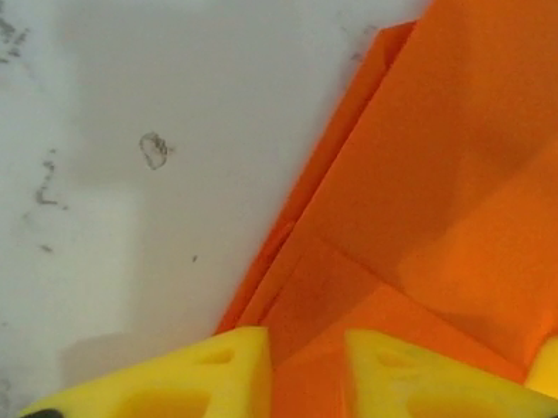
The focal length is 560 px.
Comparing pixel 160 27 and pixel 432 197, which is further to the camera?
pixel 432 197

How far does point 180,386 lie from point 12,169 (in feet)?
0.118

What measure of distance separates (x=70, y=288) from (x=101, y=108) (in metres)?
0.026

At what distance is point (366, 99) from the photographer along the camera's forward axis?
0.097 m

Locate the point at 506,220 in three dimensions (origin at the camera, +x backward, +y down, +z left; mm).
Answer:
(-118, 2, -49)

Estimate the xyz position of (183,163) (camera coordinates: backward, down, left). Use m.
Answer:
(-0.085, -0.007, 0.014)

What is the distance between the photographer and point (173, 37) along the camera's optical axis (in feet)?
0.261

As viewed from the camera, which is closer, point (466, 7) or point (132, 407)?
point (132, 407)

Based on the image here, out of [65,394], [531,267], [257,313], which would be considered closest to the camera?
[65,394]

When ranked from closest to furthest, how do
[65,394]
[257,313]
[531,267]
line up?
[65,394] < [257,313] < [531,267]

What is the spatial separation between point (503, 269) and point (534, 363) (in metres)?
0.025

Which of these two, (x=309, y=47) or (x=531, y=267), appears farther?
(x=531, y=267)

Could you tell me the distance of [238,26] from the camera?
0.083 meters

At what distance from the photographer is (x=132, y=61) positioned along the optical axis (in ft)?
0.255

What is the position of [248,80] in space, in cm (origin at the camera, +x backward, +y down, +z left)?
(-8.6, -2.0, 0.5)

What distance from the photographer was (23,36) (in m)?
0.071

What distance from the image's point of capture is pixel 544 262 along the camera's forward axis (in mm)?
126

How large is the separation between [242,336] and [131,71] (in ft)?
0.140

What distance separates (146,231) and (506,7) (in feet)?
0.265

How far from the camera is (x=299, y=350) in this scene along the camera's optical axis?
0.329 feet

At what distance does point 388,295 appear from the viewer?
0.353ft

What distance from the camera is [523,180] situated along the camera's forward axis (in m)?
0.118
